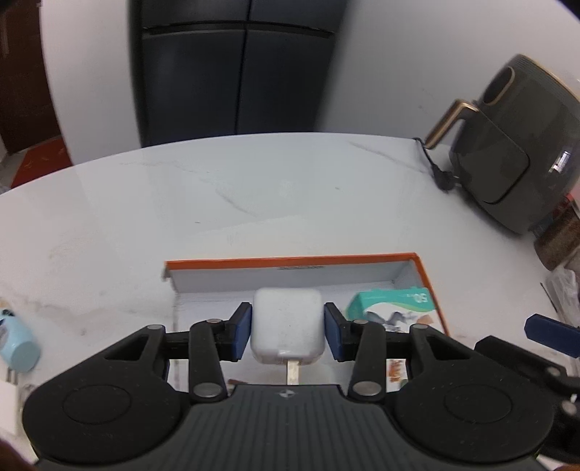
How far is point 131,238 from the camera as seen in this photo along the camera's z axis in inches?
9.99

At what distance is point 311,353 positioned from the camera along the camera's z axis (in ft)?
0.405

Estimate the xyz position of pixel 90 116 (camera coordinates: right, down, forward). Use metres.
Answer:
(-0.792, -0.524, 0.763)

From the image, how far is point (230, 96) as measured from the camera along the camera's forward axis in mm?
1008

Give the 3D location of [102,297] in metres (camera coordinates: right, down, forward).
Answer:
(-0.178, 0.047, 0.210)

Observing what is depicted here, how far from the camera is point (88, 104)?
0.722m

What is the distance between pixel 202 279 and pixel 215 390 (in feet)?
0.535

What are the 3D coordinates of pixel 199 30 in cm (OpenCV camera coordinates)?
(-33.3, -81.0, 72.1)

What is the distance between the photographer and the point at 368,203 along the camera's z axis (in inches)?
13.72

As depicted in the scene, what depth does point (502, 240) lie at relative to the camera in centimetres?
37.5

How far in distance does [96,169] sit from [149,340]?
0.349 meters

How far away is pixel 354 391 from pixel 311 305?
0.079 m

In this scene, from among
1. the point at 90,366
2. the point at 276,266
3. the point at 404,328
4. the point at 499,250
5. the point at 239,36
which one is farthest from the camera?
the point at 239,36

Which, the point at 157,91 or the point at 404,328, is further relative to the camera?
the point at 157,91

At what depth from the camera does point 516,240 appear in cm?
38.9

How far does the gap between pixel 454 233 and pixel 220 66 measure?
1.020 meters

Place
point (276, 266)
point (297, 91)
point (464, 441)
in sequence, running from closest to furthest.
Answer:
point (464, 441)
point (276, 266)
point (297, 91)

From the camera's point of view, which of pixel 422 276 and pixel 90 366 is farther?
pixel 422 276

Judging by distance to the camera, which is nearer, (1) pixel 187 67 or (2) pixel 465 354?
(2) pixel 465 354

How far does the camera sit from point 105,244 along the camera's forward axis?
24.3 centimetres

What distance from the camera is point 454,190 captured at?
42.5 centimetres

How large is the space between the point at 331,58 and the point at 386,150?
3.047ft

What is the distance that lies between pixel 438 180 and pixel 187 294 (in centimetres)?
42.9
